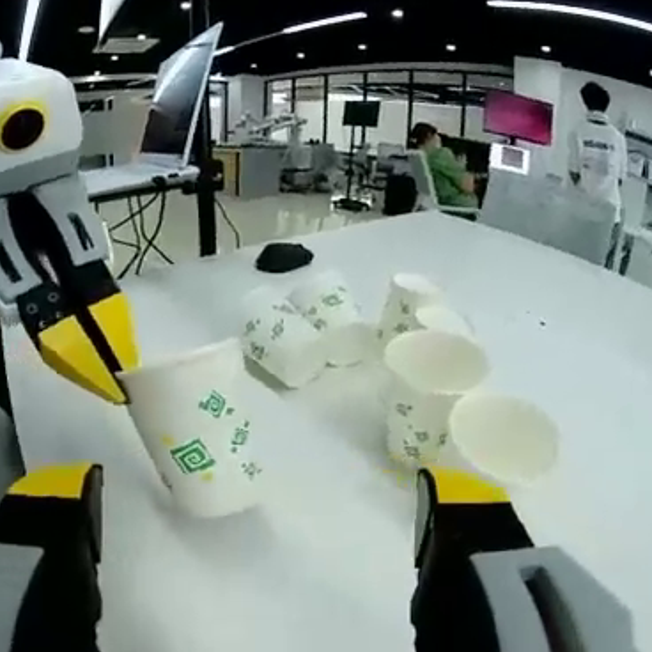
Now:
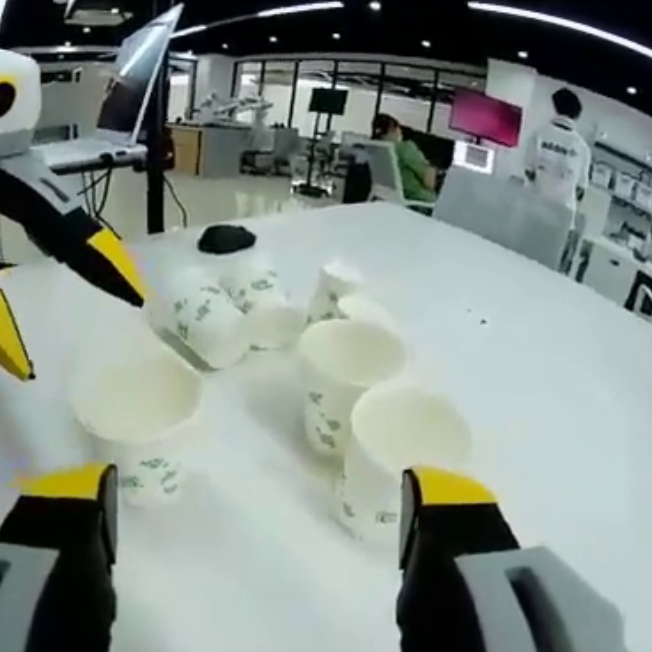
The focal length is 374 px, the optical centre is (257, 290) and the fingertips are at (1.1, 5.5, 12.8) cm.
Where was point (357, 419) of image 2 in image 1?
[455, 428]
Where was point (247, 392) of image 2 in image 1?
[324, 409]
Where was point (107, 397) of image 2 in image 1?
[183, 423]
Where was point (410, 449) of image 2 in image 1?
[501, 454]
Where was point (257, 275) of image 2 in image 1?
[327, 291]
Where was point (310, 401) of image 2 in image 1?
[397, 413]
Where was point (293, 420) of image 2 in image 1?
[373, 434]
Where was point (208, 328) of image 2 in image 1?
[283, 347]
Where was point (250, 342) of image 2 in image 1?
[325, 359]
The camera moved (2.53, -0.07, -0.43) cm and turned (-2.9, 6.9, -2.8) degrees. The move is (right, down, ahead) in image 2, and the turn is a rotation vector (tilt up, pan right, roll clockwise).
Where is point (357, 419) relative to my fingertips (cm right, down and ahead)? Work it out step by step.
In image 1: (455, 428)
Lens distortion: too large to triangulate
Depth by eye ≈ 18.6 cm
Right of the camera ≈ 5.4 cm
Down from the camera ≈ 6.9 cm
Offset = (right, down, depth) - fingertips = (5.4, 6.9, 18.6) - (1.1, 5.5, 12.8) = (4.3, 1.4, 5.8) cm
Would closing now pinch that exact spot? no
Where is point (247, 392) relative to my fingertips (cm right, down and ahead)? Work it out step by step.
In image 1: (324, 409)
Lens distortion: too large to triangulate
Depth by eye ≈ 31.5 cm
Right of the camera ≈ -0.9 cm
Down from the camera ≈ 8.9 cm
Offset = (right, down, depth) - fingertips = (-0.9, 8.9, 31.5) - (1.1, 5.5, 12.8) = (-2.0, 3.4, 18.7) cm
Would closing now pinch that exact spot? no
